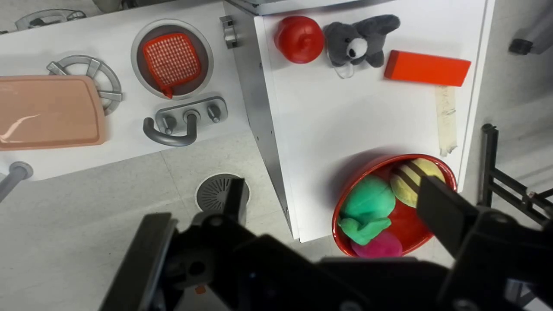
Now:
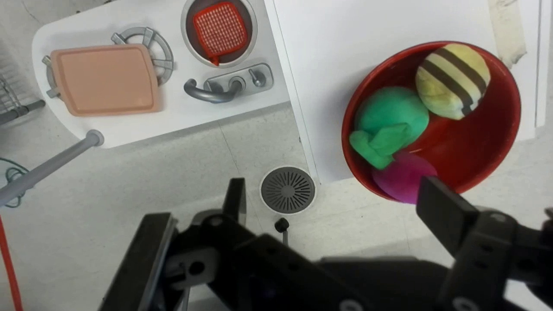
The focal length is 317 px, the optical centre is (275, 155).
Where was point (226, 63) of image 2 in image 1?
[179, 95]
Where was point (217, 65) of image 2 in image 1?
[170, 97]
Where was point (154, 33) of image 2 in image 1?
[101, 63]
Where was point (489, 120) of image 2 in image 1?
hidden
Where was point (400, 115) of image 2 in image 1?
[379, 205]
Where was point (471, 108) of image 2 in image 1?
hidden
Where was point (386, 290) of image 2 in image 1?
on the gripper
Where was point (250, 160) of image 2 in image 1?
[186, 169]
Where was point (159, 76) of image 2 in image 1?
[104, 107]
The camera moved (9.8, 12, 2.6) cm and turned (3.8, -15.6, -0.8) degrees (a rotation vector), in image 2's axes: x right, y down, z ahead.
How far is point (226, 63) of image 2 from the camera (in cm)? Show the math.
Match in image 1: (179, 95)
Lens distortion: small
Corrected for the turn = (179, 95) rotated by (-3.8, 15.6, 0.8) degrees = (269, 118)
Disparity in y = 118 - 63 = 55 px
Pixels from centre = 118 - 155 = -37 px
Depth = (focal length * move down - pixels from centre * move ahead) / disparity = (317 * 12 - (-37) * 2.6) / 55 = (3804 - (-96.2)) / 55 = 3900.2 / 55 = 70.9 cm
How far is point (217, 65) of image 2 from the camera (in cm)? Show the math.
Match in image 1: (170, 97)
Lens distortion: small
Corrected for the turn = (170, 97) rotated by (-3.8, 15.6, 0.8) degrees = (261, 120)
Disparity in y = 120 - 65 = 55 px
Pixels from centre = 120 - 155 = -35 px
Depth = (focal length * move down - pixels from centre * move ahead) / disparity = (317 * 12 - (-35) * 2.6) / 55 = (3804 - (-91)) / 55 = 3895 / 55 = 70.8 cm
